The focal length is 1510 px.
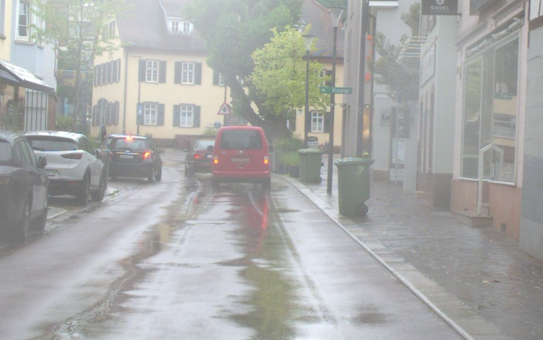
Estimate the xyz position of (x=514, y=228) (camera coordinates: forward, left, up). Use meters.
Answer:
(22.74, -3.66, -0.88)

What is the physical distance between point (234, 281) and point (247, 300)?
2122 mm

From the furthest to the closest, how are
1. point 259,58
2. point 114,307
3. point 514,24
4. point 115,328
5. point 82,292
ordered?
point 259,58, point 514,24, point 82,292, point 114,307, point 115,328

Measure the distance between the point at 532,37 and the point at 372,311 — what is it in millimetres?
8936

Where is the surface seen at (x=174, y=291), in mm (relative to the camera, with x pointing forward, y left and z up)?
(14980, 961, -1199)

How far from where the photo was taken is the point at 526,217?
21.5m

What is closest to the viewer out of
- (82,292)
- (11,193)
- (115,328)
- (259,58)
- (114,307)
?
(115,328)

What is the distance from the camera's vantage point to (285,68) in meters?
62.3

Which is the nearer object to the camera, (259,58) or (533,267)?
(533,267)

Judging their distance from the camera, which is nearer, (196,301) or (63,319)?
(63,319)

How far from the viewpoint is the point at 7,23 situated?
155 ft

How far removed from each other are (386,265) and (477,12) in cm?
1223

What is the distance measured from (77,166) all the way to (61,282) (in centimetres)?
1644

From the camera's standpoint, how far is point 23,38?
51.1m

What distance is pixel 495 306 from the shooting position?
1317 cm

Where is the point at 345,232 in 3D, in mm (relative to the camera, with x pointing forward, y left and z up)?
(23685, -1161, -974)

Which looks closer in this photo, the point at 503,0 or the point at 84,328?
the point at 84,328

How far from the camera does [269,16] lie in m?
75.5

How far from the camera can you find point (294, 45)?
63.3m

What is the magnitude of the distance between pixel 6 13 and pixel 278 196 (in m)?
10.8

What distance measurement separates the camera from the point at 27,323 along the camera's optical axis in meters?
12.0

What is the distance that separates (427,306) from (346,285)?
203 centimetres

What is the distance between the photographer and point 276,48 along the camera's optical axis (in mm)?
63680
